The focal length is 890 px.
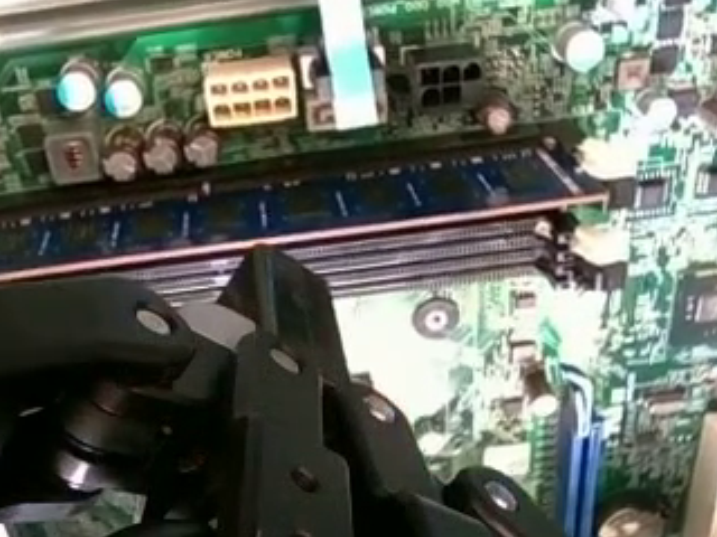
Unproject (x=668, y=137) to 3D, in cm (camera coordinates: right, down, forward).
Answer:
(7.0, -3.0, 21.6)

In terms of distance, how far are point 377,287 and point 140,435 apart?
116mm

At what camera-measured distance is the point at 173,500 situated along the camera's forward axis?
0.333 ft

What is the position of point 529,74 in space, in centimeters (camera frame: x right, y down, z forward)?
(3.7, -4.2, 20.3)

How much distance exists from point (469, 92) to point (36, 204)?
0.097 m

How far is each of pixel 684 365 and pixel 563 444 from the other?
38 millimetres

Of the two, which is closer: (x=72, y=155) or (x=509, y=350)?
(x=72, y=155)

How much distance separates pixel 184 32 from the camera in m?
0.186

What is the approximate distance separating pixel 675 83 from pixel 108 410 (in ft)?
0.514

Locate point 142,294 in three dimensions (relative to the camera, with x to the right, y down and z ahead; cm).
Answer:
(-2.8, 0.3, 11.2)

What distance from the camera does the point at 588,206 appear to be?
0.709ft

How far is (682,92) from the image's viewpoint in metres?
0.208

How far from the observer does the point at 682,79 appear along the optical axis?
0.209 m

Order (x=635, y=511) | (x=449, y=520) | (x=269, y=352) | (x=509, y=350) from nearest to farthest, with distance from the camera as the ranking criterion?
1. (x=449, y=520)
2. (x=269, y=352)
3. (x=509, y=350)
4. (x=635, y=511)

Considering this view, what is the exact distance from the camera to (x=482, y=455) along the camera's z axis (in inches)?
10.03

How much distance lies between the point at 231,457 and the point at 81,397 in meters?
0.022

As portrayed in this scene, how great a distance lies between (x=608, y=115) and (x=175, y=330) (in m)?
0.133

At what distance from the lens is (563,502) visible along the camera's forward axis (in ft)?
0.841

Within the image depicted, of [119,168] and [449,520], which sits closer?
[449,520]

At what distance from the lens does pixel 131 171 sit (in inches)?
7.30

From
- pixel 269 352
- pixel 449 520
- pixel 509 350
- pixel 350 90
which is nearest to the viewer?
pixel 449 520

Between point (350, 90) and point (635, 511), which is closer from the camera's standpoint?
point (350, 90)

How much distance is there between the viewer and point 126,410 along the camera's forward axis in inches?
4.08
